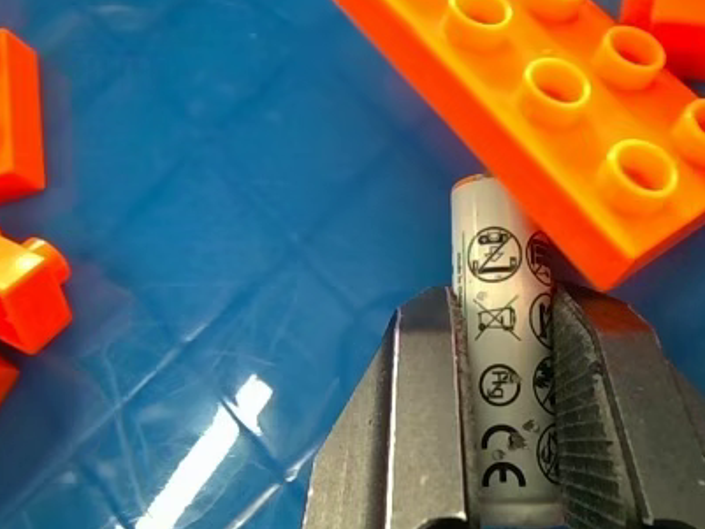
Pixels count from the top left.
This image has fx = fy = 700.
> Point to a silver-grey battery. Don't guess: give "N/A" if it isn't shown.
[501, 391]
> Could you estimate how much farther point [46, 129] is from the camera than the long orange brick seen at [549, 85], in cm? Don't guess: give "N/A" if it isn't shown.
Approx. 4.7 centimetres.
